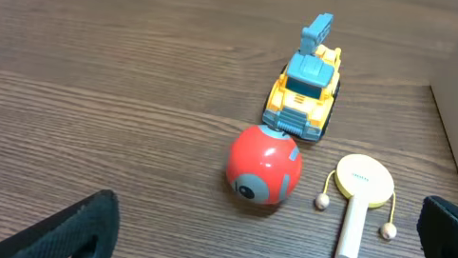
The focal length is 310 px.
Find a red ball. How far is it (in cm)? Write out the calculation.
Location: (265, 167)
Edges: (229, 152), (298, 179)
Size in pixels = √((298 - 229)² + (179 - 152)²) = 74 px
Actual size ≈ 5.3 cm
Distance = focal length × actual size / size in pixels = 310 × 5.3 / 74 = 22.2 cm
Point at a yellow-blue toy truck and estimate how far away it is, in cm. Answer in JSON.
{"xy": [307, 90], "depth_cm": 27.3}
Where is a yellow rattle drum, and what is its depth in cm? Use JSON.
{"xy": [360, 202], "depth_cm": 24.6}
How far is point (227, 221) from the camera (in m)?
0.233
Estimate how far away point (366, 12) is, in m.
0.516
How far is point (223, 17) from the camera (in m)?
0.446
